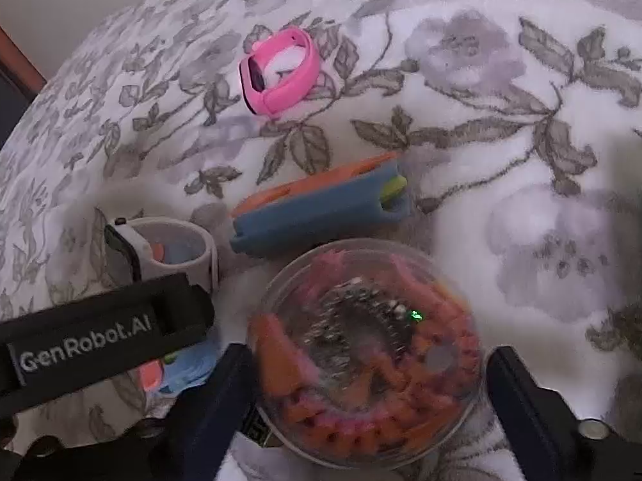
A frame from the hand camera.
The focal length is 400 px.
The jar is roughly 64 mm across.
